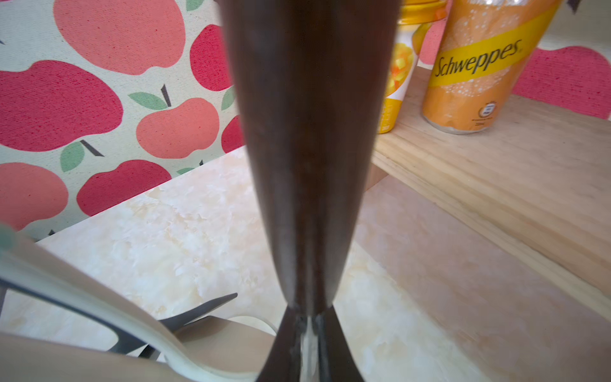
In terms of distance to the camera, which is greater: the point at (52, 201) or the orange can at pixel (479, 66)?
point at (52, 201)
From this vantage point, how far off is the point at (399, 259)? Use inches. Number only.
13.8
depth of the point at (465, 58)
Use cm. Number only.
17.0
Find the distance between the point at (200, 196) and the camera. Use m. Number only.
0.474
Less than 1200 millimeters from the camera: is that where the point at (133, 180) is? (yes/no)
yes
